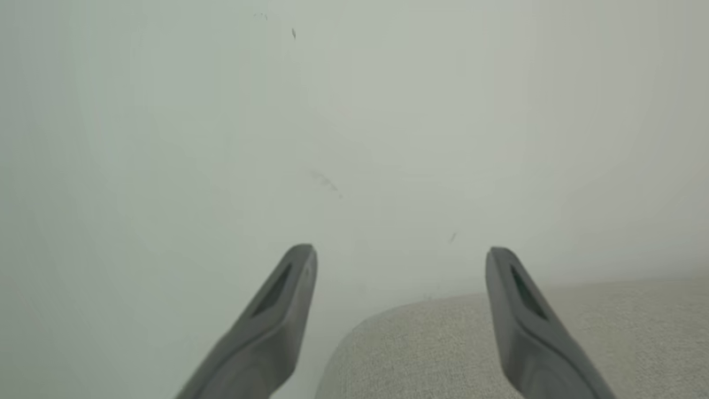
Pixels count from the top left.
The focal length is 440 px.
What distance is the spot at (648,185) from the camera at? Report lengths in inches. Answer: 21.0 in.
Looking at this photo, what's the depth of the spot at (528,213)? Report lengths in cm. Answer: 54.5 cm.
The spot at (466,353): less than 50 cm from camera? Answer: Yes.
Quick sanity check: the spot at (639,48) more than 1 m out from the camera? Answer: No.
